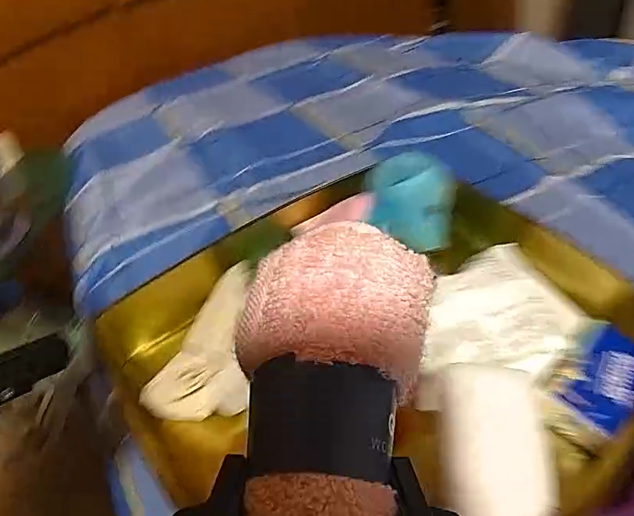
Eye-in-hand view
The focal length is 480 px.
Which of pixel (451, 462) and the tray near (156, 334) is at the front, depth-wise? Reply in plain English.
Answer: Between the tray near (156, 334) and pixel (451, 462), the nearer to the camera turns out to be pixel (451, 462).
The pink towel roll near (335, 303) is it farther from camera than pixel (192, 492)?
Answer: nope
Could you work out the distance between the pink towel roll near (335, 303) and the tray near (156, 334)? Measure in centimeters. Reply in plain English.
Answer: The direct distance between the pink towel roll near (335, 303) and the tray near (156, 334) works out to 24.2 cm.
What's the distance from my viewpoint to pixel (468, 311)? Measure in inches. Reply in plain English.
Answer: The depth of pixel (468, 311) is 10.1 in.
